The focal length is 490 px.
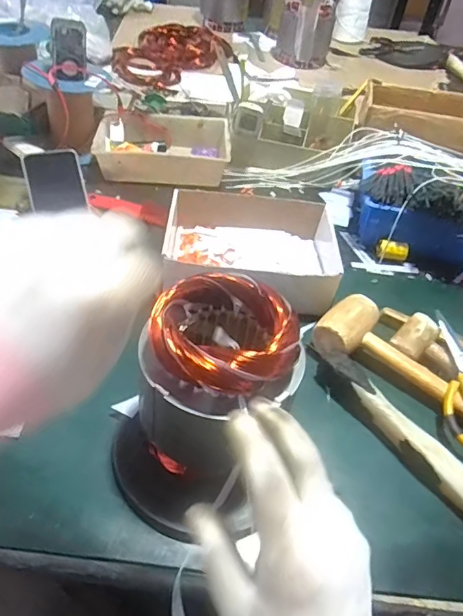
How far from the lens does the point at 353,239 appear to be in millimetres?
866

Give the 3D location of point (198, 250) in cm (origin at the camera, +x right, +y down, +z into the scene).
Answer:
(-5.1, -8.8, 75.4)

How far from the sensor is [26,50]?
1.048 meters

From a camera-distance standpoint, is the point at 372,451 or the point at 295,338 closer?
the point at 295,338

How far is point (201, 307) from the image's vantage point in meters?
0.484

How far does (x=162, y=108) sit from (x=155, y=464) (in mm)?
809

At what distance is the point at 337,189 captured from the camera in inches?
38.45

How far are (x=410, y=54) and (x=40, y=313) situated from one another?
68.89 inches

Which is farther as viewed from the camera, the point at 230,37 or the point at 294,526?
the point at 230,37

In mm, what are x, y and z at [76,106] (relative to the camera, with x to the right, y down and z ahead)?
(-291, -380, 914)

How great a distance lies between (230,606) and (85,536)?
248 millimetres

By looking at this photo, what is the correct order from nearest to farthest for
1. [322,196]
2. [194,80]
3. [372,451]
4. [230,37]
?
[372,451]
[322,196]
[194,80]
[230,37]

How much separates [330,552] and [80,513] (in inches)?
11.71

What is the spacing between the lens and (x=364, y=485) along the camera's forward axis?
530 millimetres

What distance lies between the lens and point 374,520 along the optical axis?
0.505 m

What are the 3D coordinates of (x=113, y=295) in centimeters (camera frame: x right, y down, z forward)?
(-5.5, -0.6, 23.0)

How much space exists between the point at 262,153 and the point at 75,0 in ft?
2.400

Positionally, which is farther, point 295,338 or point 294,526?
point 295,338

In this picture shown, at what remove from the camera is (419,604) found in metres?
0.453

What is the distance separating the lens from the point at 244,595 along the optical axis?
26.3 cm

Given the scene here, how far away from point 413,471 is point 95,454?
34.5cm

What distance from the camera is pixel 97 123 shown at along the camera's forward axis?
0.950m

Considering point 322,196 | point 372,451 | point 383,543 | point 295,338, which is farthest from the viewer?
point 322,196
